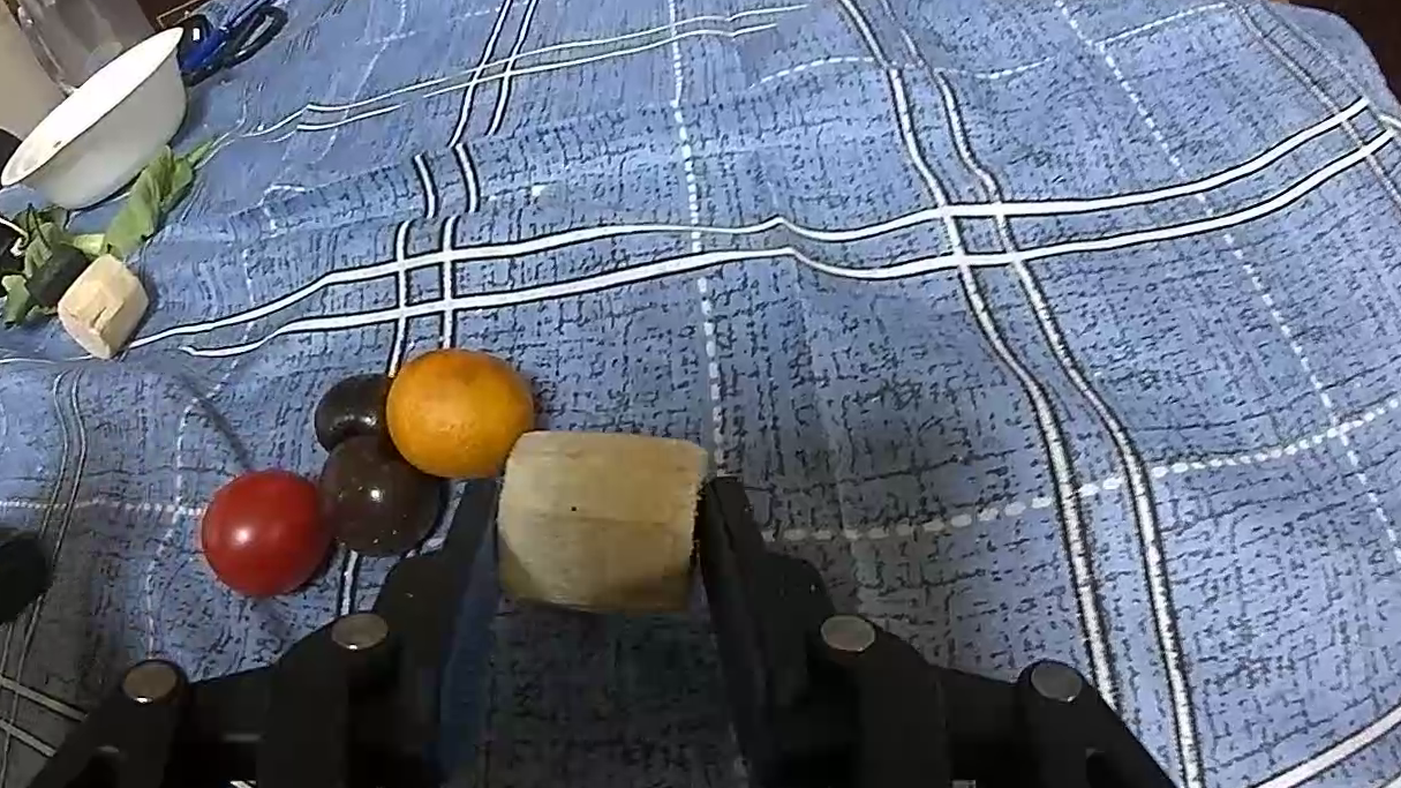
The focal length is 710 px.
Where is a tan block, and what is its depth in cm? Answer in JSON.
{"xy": [602, 519], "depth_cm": 10.2}
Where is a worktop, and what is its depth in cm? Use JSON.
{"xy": [954, 139], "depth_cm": 18.5}
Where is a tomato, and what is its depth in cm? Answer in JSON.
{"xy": [264, 533], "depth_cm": 13.9}
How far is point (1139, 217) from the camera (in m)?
0.15
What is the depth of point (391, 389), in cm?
15.1
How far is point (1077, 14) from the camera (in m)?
0.20
